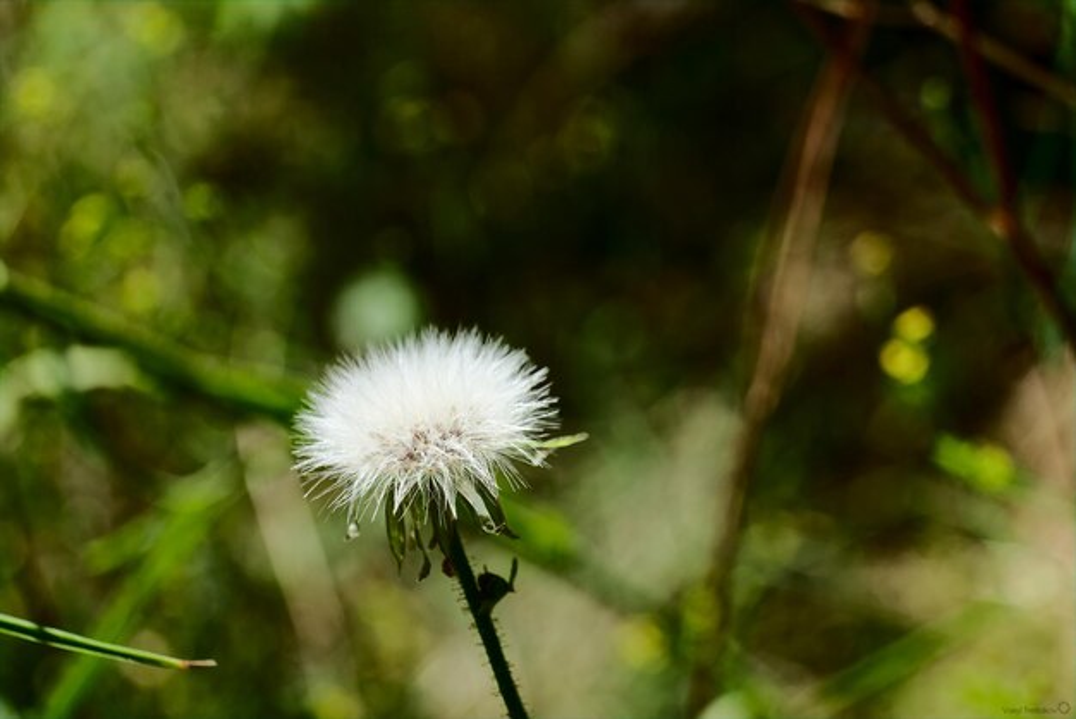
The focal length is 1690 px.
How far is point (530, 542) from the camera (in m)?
0.306
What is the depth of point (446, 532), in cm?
20.2
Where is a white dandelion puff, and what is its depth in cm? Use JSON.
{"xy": [423, 425], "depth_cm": 21.5}
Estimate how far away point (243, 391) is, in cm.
30.3
